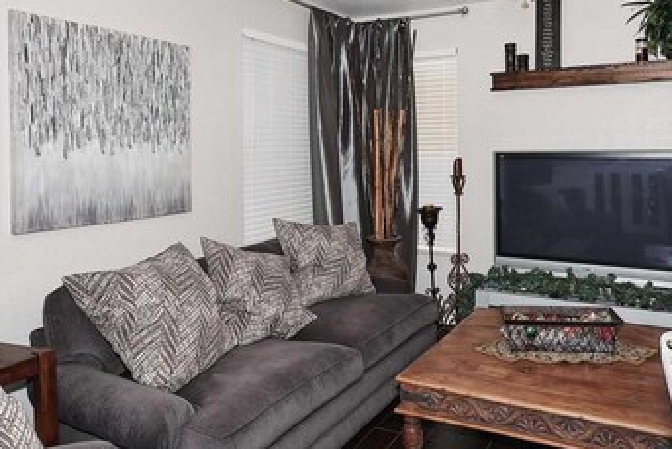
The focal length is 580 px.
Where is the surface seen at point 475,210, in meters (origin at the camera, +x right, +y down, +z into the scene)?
(1.13, -0.12, 4.60)

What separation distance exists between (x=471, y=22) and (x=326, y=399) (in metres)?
3.18

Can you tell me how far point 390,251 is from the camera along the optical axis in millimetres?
4366

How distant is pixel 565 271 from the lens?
13.3 feet

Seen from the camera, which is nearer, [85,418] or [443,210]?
[85,418]

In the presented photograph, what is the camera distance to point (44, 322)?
2.68m

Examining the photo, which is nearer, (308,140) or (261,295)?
(261,295)

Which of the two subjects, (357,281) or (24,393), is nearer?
(24,393)

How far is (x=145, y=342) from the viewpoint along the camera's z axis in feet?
7.89

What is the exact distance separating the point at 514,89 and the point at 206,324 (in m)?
2.91

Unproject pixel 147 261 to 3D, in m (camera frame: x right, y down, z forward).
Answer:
(-0.83, 0.15, 2.72)

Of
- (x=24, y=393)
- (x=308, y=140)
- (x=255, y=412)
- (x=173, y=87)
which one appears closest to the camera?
(x=255, y=412)

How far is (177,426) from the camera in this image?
2126 mm

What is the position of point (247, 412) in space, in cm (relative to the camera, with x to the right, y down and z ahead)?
(-30, 66, 222)

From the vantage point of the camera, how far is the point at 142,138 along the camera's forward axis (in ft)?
10.3

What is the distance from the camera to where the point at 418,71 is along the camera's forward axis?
15.5ft

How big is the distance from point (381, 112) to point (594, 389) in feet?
9.65

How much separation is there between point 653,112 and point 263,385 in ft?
10.5

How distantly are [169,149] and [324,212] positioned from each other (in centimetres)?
149

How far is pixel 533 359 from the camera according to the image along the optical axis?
2.54m

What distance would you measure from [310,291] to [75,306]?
4.18 feet

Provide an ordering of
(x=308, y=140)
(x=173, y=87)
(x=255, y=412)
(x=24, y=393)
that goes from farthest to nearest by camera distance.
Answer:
1. (x=308, y=140)
2. (x=173, y=87)
3. (x=24, y=393)
4. (x=255, y=412)

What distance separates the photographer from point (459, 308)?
4.33 m
